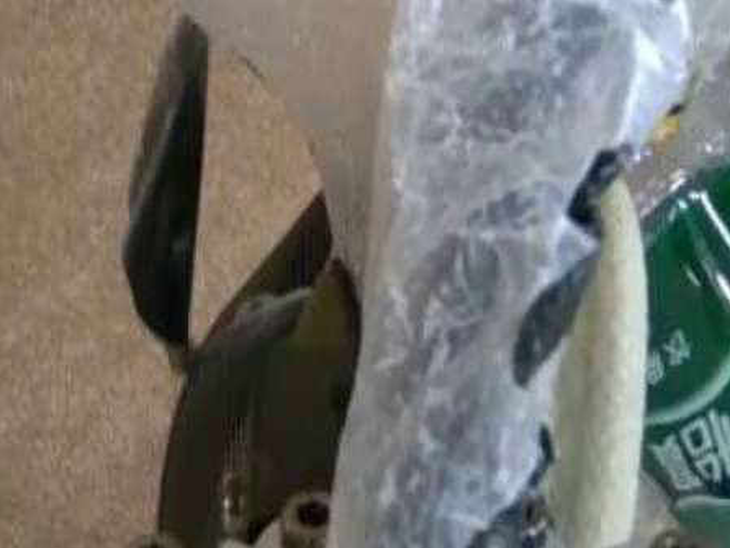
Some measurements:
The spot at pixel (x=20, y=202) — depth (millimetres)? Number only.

440

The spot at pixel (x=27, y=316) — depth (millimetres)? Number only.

414

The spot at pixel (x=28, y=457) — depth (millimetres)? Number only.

386

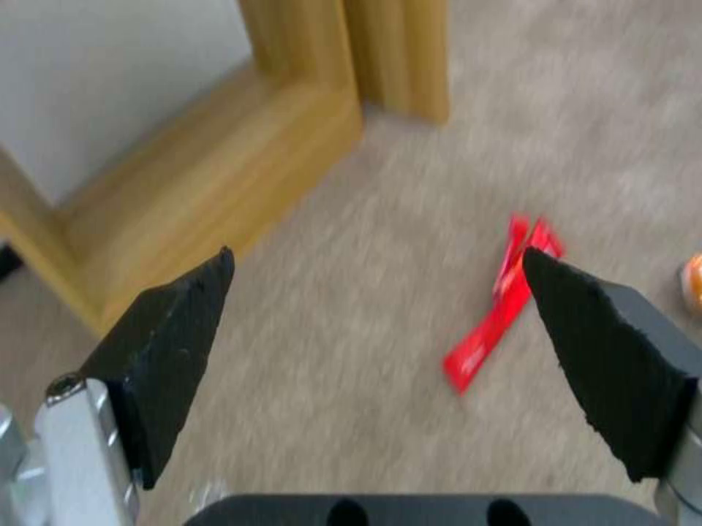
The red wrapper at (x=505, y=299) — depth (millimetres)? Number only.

471

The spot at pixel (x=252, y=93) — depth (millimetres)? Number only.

896

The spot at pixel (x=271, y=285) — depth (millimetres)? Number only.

641

